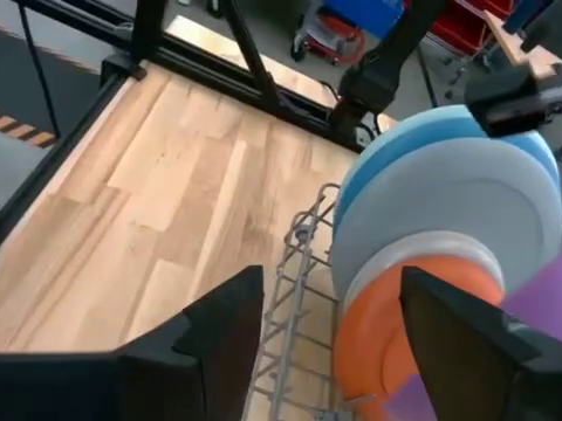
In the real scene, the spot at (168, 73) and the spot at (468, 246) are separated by 53.9 cm, point to point.
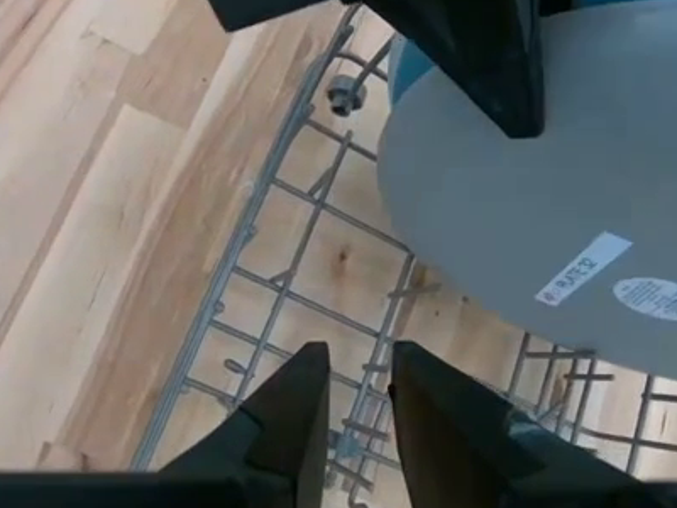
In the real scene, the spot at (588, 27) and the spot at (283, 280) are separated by 24.4 cm, point to point.
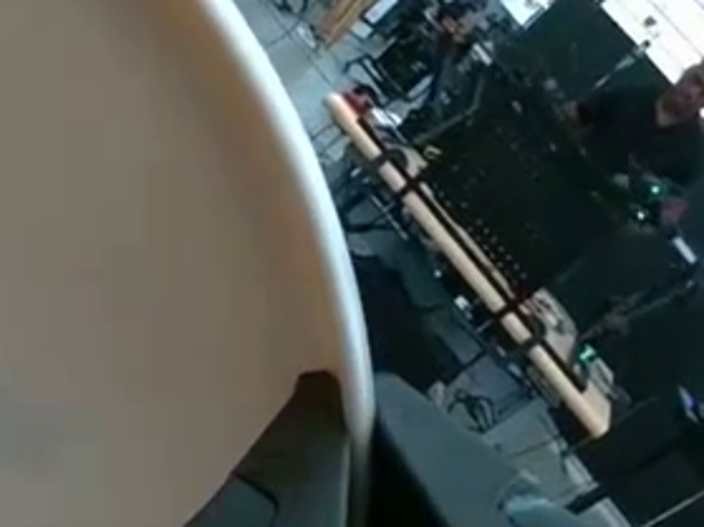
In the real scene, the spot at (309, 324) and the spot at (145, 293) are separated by 2.9 cm, point to point.
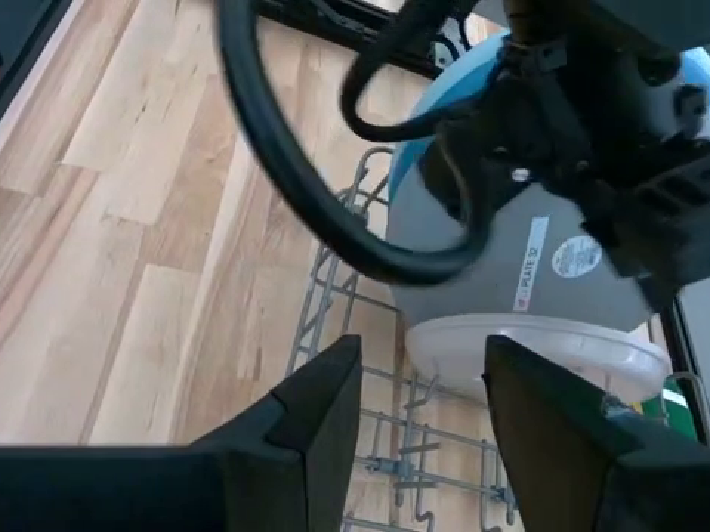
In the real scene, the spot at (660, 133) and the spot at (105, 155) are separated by 42.6 cm, point to point.
